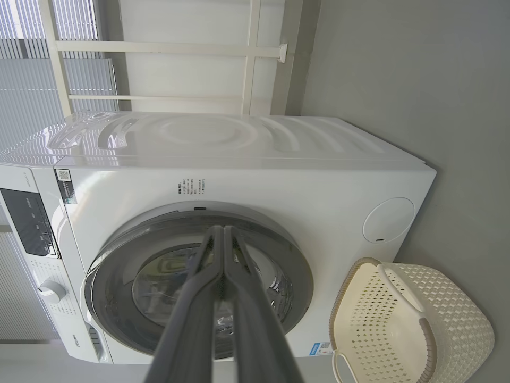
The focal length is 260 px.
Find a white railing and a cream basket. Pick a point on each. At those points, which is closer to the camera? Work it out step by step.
White railing: pixel (249, 51), depth ~ 107.1 cm
Cream basket: pixel (413, 334), depth ~ 54.2 cm
Compare the depths: 54.2 < 107.1
Closer to the camera: cream basket
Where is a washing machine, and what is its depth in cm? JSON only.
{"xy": [117, 185], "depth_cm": 42.6}
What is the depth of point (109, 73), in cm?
111.8
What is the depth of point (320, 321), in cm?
63.1
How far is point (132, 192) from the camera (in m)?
0.435
